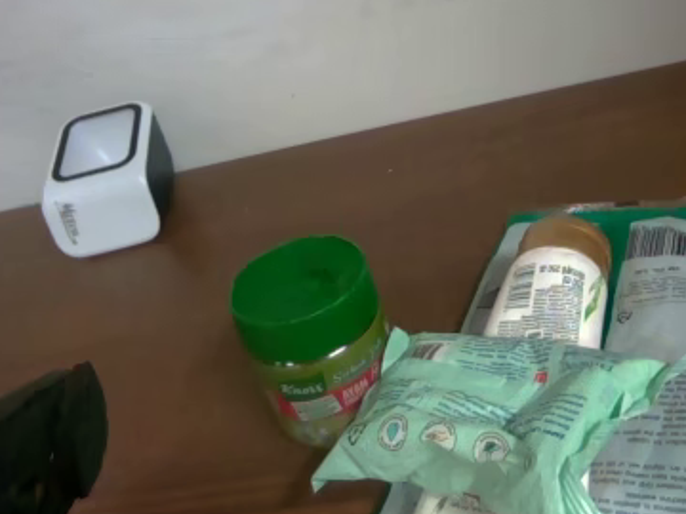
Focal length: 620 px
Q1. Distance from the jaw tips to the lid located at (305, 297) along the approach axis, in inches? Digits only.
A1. 6.0

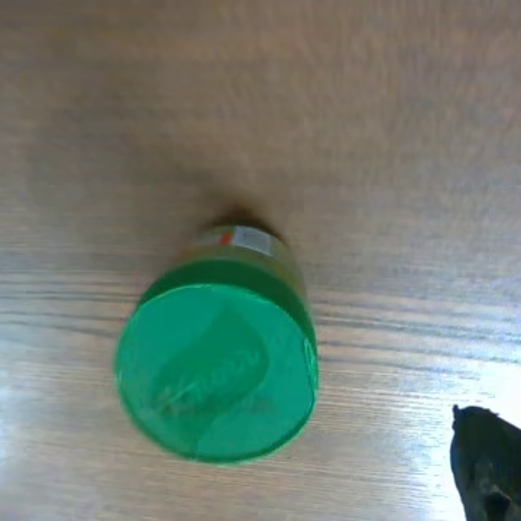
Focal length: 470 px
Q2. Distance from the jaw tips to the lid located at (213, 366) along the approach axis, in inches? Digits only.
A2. 1.9

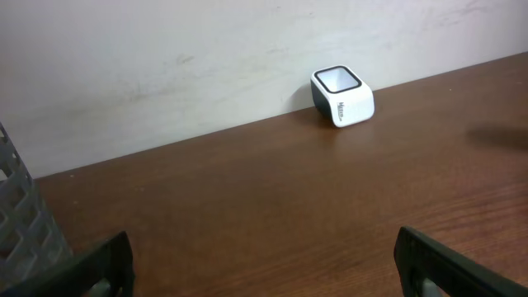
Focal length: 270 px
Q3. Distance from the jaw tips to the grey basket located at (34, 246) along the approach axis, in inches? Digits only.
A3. 3.8

